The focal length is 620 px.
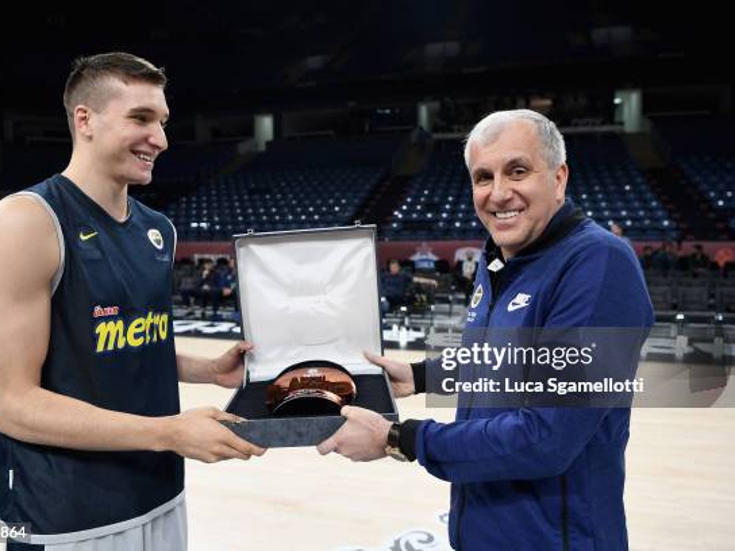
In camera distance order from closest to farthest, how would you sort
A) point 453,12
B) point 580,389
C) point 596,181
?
1. point 580,389
2. point 596,181
3. point 453,12

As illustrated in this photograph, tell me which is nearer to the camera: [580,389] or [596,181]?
[580,389]

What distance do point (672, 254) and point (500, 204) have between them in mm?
10616

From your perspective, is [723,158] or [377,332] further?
[723,158]

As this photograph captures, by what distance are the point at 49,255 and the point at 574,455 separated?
1.20 metres

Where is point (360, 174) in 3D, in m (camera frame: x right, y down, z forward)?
(-0.23, -3.01, 18.70)

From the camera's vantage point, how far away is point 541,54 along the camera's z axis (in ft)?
64.9

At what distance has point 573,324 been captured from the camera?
1.28 m

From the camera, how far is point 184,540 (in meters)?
1.74

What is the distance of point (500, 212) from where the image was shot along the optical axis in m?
1.45

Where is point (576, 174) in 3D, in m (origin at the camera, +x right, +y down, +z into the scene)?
(5.52, -2.66, 16.67)

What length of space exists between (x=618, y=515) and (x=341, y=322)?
124 centimetres

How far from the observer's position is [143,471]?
1563 mm

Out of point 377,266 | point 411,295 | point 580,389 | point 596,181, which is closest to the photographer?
point 580,389

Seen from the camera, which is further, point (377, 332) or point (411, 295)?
point (411, 295)

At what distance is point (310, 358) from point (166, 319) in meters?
0.77

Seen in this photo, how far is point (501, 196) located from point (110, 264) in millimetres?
946

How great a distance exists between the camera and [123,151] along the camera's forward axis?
4.90 feet

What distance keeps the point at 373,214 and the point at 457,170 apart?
9.57 feet

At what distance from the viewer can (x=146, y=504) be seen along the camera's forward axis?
1.57m

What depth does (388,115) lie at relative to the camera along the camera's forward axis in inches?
1030

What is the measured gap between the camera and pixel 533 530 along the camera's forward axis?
4.48 feet

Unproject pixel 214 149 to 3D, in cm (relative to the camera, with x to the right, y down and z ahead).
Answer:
(-572, -471, 2312)
